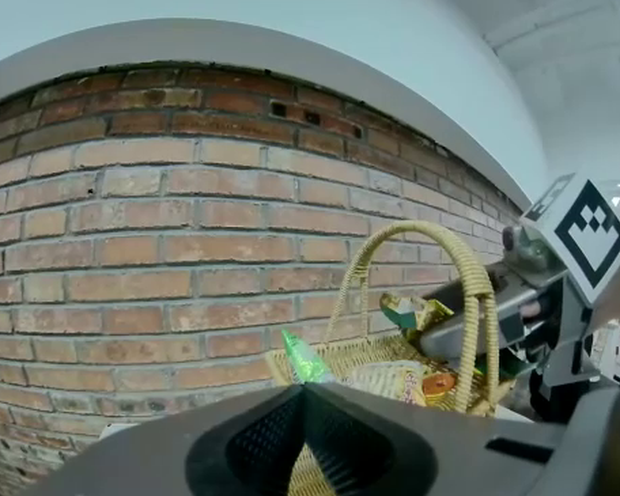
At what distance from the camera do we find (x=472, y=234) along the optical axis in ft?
2.342

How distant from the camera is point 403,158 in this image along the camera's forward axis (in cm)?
54.6

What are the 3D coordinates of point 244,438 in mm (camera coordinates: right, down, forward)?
(-23, 65, 51)

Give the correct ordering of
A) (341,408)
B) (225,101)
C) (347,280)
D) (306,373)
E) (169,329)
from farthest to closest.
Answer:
(225,101), (169,329), (347,280), (306,373), (341,408)

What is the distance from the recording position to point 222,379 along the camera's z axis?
317mm

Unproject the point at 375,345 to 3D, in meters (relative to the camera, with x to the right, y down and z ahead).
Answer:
(0.084, 0.120, 0.231)

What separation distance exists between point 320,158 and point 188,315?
0.403 m

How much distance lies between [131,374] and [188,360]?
11.5 cm

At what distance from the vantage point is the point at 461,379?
7.9 centimetres

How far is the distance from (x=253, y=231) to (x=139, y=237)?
0.648 feet

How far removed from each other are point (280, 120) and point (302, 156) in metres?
0.090

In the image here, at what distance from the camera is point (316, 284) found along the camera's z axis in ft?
1.349

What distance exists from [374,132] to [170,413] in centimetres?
79.0

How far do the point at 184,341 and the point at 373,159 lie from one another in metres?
0.571

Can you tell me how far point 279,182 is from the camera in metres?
0.392

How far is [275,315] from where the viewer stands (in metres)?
0.371

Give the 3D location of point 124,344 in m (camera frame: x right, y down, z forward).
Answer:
(-0.322, 0.154, 0.252)

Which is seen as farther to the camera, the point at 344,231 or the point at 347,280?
the point at 344,231

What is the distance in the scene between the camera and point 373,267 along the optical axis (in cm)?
47.8

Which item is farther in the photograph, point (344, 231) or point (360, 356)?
point (344, 231)

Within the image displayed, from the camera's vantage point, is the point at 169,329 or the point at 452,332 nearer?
the point at 452,332

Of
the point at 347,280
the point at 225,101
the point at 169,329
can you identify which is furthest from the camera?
the point at 225,101

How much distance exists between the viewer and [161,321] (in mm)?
286
